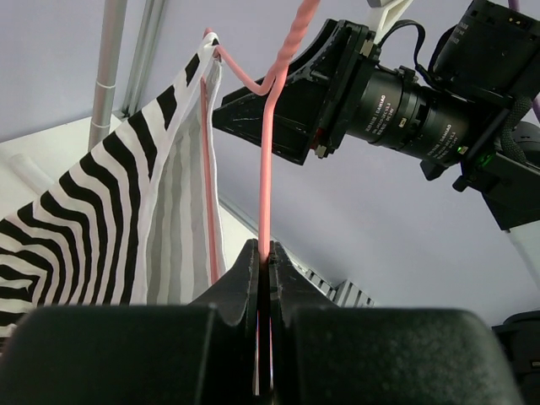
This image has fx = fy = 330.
How far away from the viewer does the spot at (53, 13) sit?
a. 112.4 centimeters
b. 54.7 centimeters
c. 231.1 centimeters
b.
Which is farther away in this picture, the spot at (150, 90) or the spot at (520, 277)?
a. the spot at (520, 277)
b. the spot at (150, 90)
b.
Range to the spot at (57, 77)?
a. 63.8 centimeters
b. 32.4 centimeters
a.
Please verify whether the lens is less than 100 centimeters from the spot at (497, 332).
a. No
b. Yes
b.
closer to camera: the spot at (145, 43) or the spot at (343, 93)?
a. the spot at (145, 43)
b. the spot at (343, 93)
b.
